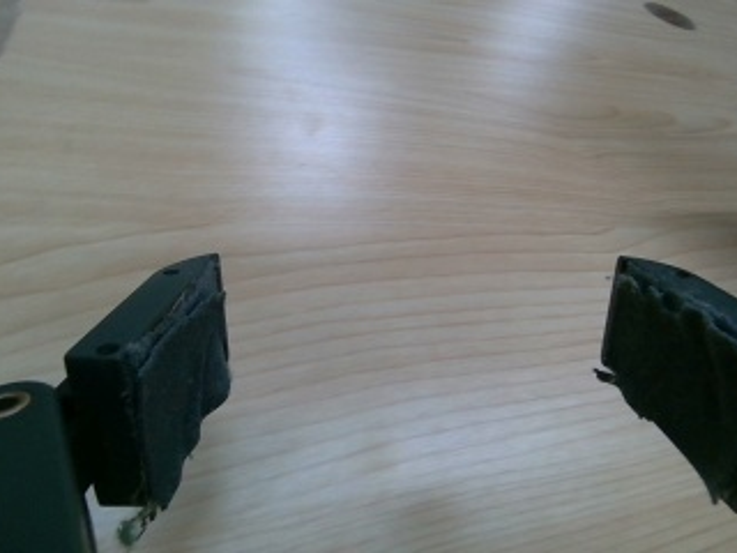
- real distance the spot at (180, 144) to the spot at (528, 167): 146 mm
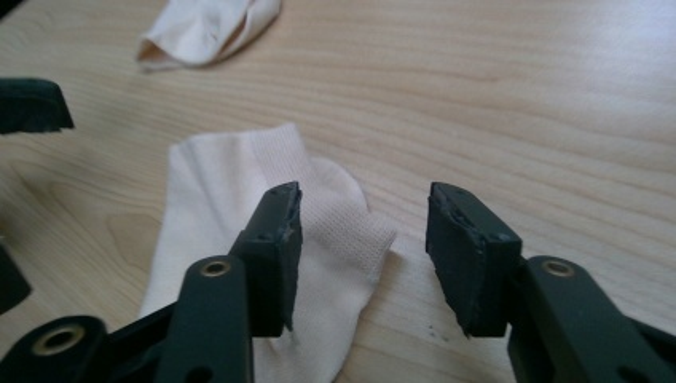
- real distance the spot at (219, 77) to the spot at (459, 77): 135 mm
